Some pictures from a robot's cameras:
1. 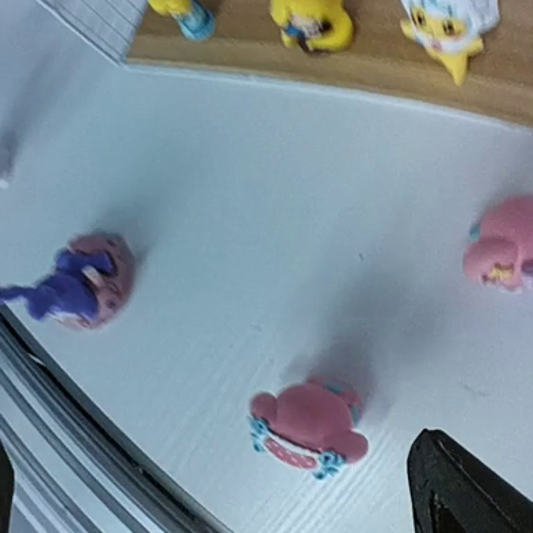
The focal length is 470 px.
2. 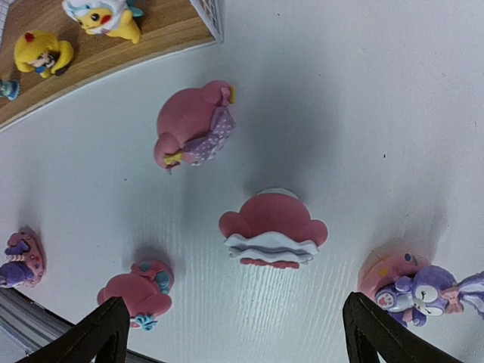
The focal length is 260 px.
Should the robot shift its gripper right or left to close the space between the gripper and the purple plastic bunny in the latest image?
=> right
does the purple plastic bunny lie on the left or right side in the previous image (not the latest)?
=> left
